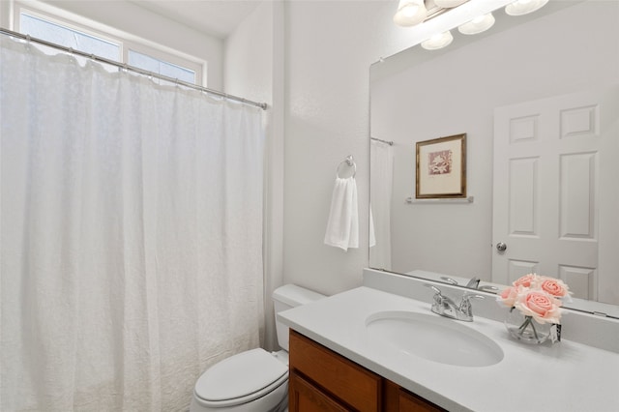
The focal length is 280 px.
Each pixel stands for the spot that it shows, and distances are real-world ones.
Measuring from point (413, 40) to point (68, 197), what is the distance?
67.6 inches

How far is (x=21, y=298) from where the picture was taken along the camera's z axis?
116 centimetres

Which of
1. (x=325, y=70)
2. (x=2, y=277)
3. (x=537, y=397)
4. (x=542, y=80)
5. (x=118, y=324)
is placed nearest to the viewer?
(x=537, y=397)

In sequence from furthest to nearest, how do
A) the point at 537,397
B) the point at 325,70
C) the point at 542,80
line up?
the point at 325,70 > the point at 542,80 > the point at 537,397

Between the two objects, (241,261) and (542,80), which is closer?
(542,80)

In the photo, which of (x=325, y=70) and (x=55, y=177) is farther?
(x=325, y=70)

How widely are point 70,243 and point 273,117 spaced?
4.24 feet

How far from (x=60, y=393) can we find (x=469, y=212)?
1.90 meters

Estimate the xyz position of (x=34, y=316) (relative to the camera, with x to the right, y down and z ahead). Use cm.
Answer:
(-117, 47, 118)

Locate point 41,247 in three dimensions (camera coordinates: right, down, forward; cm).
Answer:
(-114, 18, 119)

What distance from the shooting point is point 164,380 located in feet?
4.94

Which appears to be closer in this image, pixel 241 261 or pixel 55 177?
pixel 55 177

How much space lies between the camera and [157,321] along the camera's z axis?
1.44 metres

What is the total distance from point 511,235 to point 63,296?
1864 millimetres

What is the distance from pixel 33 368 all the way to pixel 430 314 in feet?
5.45

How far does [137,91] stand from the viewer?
143cm

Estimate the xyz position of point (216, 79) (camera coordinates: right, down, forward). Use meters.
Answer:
(-0.80, -1.08, 2.39)

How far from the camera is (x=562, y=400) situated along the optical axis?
1.95 feet

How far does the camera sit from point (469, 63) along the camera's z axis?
1.11 meters

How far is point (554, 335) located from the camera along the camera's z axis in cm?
83

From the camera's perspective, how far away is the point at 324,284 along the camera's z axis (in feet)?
5.48

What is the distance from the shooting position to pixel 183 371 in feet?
5.15

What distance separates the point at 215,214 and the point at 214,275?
14.6 inches
